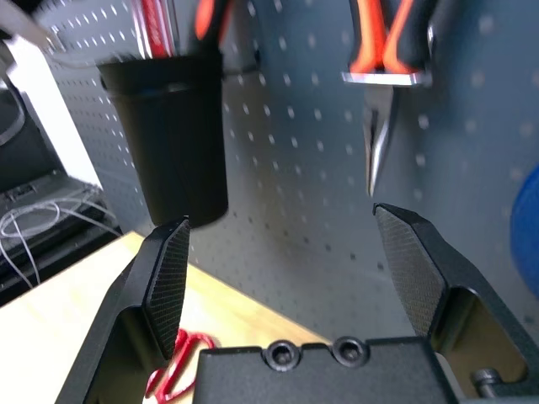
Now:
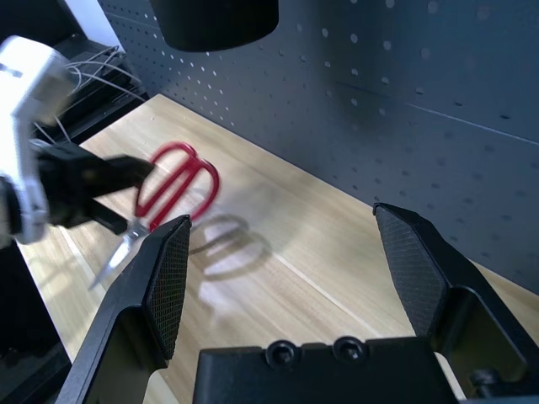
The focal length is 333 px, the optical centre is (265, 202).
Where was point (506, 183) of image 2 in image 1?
[407, 318]
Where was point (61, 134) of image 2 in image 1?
[28, 264]
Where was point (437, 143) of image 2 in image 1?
[356, 287]
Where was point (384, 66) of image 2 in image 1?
[312, 232]
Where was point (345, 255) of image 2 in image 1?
hidden
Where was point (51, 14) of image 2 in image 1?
[37, 155]
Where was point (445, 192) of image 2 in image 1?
[370, 324]
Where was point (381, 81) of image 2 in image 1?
[312, 241]
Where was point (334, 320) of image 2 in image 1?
out of view
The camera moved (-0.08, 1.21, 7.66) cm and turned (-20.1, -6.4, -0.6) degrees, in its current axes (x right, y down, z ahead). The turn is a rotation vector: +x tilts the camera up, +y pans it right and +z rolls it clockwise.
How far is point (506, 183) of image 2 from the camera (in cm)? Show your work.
Match in image 1: (407, 318)
Lens distortion: small
Without the rotation = (407, 318) rotated by (20.1, 6.4, 0.6) degrees = (443, 201)
Parallax in x = 443 - 506 = -63 px
Pixels from centre = 443 - 265 = 178 px
Depth = (focal length * move right - pixels from centre * move ahead) / parallax = (333 * (-0.08) - 178 * 7.66) / (-63) = (-26.64 - 1363.48) / (-63) = -1390.12 / (-63) = 22.1 cm
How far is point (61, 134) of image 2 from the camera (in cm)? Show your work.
Match in image 1: (28, 264)
Lens distortion: small
Without the rotation = (28, 264) rotated by (20.1, 6.4, 0.6) degrees = (81, 143)
Parallax in x = 81 - 61 = 20 px
Pixels from centre = 81 - 265 = -184 px
Depth = (focal length * move right - pixels from centre * move ahead) / parallax = (333 * (-0.08) - (-184) * 7.66) / 20 = (-26.64 - (-1409.44)) / 20 = 1382.8 / 20 = 69.1 cm
